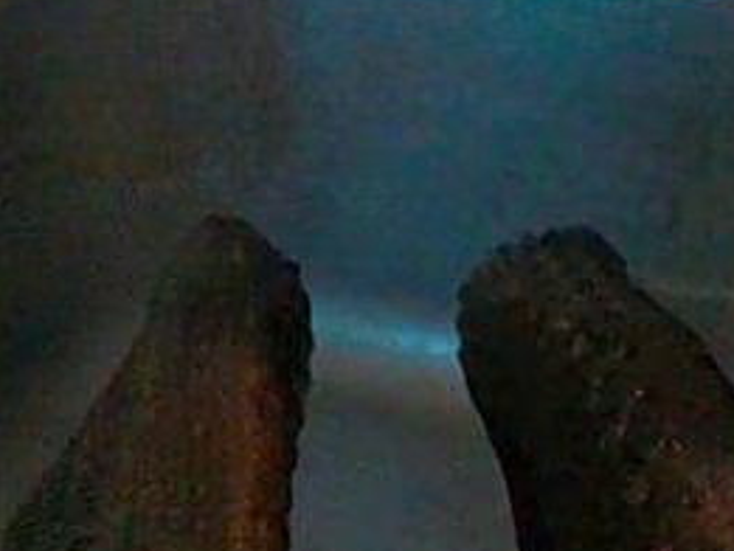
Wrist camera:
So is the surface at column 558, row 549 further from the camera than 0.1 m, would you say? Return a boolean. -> false
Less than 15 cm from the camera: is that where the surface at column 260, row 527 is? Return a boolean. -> true
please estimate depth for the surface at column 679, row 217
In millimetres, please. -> 363 mm
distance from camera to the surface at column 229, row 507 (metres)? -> 0.066 m
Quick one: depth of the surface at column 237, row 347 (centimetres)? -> 8.0 cm
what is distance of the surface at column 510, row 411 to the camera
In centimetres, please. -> 8.8 cm
